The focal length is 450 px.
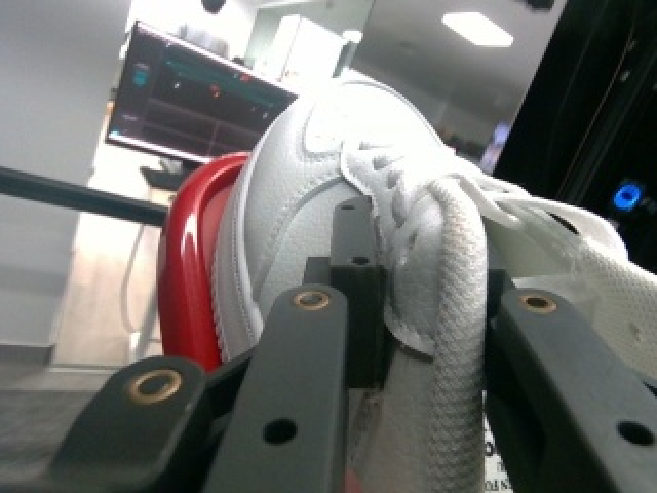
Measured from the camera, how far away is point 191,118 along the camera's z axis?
147.5 cm

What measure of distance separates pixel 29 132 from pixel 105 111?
19.7cm

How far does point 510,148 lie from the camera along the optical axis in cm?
145.5

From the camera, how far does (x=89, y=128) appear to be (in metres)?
1.35

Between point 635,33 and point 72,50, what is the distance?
63.86 inches

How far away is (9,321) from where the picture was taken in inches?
58.15

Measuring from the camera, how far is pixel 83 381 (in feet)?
5.18

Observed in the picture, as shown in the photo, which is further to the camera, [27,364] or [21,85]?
[27,364]

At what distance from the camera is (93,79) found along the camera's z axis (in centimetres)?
130.2

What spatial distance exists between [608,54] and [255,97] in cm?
114.2

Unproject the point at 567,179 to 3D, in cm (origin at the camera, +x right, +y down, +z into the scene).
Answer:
(76.6, -21.4, 135.9)

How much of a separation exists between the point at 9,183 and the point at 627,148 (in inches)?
62.07

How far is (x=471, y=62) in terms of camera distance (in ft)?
7.04

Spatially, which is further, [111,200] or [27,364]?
[27,364]

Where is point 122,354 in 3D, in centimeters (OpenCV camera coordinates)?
(-77.5, 40.8, 175.7)

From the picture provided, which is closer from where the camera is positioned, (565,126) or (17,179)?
(17,179)

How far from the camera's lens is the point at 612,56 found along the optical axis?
1.29m
